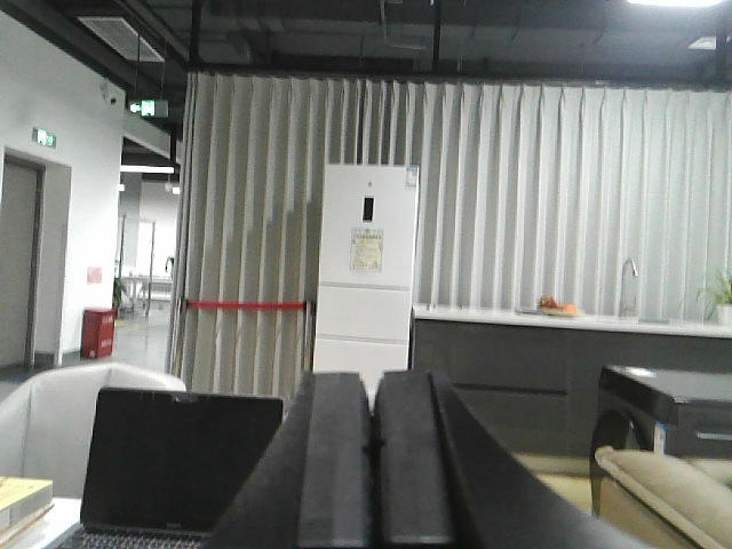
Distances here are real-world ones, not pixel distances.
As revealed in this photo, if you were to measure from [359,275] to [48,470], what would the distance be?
92.50 inches

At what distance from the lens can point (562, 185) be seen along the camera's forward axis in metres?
4.046

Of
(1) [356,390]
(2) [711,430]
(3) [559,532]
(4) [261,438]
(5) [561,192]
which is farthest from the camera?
(5) [561,192]

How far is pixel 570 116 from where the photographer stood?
405.6 cm

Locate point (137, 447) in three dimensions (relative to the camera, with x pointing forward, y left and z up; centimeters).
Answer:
(89.5, 35.4, -29.4)

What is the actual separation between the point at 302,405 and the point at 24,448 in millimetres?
1379

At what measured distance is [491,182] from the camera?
13.488 feet

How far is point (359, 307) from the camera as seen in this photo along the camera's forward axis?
3.441 meters

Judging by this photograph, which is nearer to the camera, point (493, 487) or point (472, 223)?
point (493, 487)

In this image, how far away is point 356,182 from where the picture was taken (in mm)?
3461

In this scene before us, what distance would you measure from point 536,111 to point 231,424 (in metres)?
3.761

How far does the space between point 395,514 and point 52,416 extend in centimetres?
139.5

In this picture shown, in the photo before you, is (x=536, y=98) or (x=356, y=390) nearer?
(x=356, y=390)

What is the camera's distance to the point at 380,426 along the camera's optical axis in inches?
4.03

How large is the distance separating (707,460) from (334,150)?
125.07 inches

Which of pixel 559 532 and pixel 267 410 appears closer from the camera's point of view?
pixel 559 532

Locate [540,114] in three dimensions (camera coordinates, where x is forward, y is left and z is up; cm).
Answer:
(408.4, -128.3, 105.5)

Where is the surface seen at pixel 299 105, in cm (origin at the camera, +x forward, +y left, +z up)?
(427.6, 48.0, 117.8)

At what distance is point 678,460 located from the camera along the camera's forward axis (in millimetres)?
1570

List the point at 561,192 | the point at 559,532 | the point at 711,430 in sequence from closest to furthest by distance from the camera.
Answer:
the point at 559,532 < the point at 711,430 < the point at 561,192

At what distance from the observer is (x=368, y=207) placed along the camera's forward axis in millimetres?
3449

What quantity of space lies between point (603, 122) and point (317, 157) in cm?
207.0

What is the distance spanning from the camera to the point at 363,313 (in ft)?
11.276
